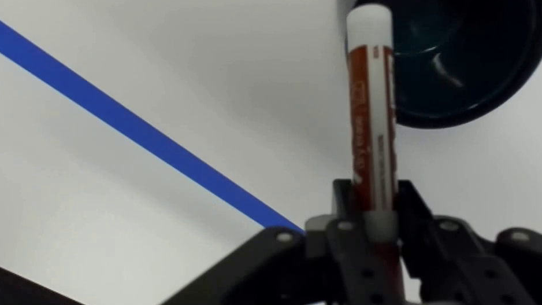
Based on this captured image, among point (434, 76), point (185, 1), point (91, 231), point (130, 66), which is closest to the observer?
point (434, 76)

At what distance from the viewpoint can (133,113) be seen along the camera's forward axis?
0.347 metres

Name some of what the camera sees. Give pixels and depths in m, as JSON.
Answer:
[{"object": "marker", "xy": [373, 125], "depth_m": 0.151}]

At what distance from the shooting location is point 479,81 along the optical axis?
0.784 ft

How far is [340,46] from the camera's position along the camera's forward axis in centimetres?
30.6

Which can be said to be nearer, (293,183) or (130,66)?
(130,66)

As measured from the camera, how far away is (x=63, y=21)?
1.008 ft

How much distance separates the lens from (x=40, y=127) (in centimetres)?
36.0

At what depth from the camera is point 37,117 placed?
0.355 meters

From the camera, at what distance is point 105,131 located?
0.359m

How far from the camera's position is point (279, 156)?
0.365m

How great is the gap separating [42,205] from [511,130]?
0.425m

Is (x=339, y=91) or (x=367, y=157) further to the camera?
(x=339, y=91)

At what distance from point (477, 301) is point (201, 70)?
27.2 cm

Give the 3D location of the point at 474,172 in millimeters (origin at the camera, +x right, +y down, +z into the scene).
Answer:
(180, 18, 366)

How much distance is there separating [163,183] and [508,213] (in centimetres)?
32.5

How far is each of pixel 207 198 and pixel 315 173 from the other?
104 mm

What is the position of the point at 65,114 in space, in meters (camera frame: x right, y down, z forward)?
(-0.165, -0.031, 0.352)
